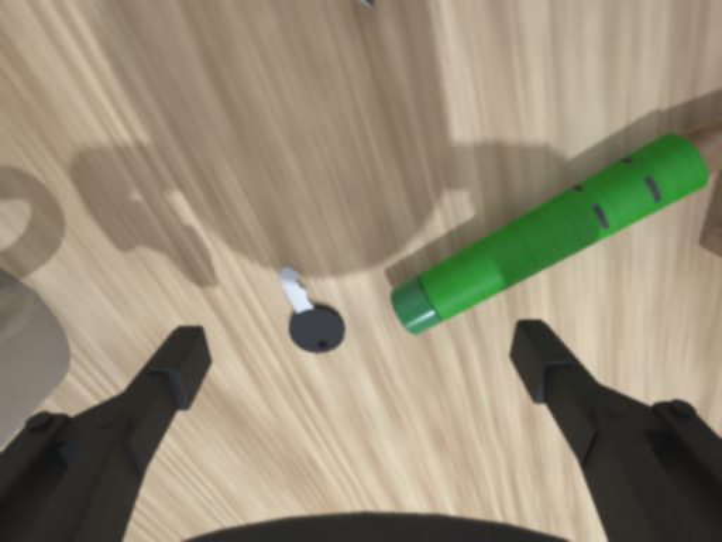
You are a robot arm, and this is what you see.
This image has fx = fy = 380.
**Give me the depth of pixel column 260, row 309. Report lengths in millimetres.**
145 millimetres.

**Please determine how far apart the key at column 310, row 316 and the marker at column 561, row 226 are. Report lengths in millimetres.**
89 millimetres.

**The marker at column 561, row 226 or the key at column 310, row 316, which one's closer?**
The marker.

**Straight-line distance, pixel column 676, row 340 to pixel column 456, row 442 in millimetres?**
103 millimetres.

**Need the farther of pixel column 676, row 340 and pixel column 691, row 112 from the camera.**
Pixel column 676, row 340.

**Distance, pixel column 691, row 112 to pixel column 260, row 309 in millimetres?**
151 millimetres.

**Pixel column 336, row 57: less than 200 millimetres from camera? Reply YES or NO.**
YES.

